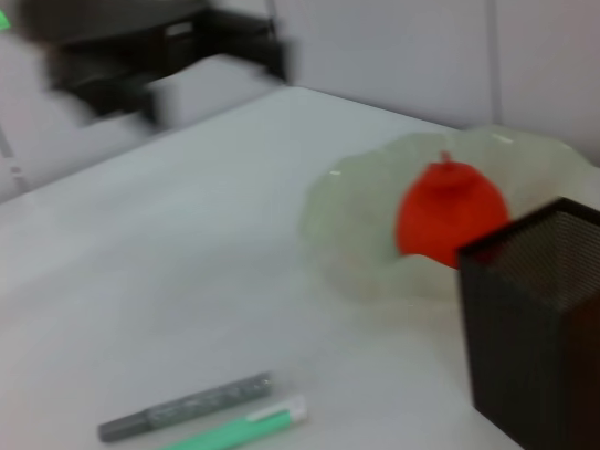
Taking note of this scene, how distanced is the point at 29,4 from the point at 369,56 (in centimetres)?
50.5

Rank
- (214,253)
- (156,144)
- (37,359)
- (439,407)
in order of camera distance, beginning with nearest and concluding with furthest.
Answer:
(439,407), (37,359), (214,253), (156,144)

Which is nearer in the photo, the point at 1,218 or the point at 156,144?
the point at 1,218

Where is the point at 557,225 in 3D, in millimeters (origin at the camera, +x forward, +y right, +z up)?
(358, 137, 0)

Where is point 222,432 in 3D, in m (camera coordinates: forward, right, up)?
(0.402, -0.046, -0.125)

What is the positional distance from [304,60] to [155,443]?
656mm

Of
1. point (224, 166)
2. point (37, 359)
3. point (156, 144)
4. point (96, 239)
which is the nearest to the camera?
point (37, 359)

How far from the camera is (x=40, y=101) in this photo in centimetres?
85.0

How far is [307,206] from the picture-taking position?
0.529 meters

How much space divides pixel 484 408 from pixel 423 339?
8.0 cm

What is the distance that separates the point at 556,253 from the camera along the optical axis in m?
0.356

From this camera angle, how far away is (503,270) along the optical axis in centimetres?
34.9

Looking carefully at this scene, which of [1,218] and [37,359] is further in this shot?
[1,218]

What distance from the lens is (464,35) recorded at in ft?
2.239

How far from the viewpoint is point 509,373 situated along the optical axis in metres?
0.333

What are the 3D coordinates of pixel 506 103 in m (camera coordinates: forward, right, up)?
(0.673, 0.206, 0.121)

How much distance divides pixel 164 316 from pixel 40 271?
193 millimetres

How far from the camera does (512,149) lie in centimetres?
57.2

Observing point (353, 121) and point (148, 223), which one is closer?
point (148, 223)

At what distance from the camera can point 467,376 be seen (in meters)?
0.409

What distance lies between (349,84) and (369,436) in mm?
587

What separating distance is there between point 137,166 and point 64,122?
0.372ft

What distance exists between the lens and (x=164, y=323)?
0.535 meters
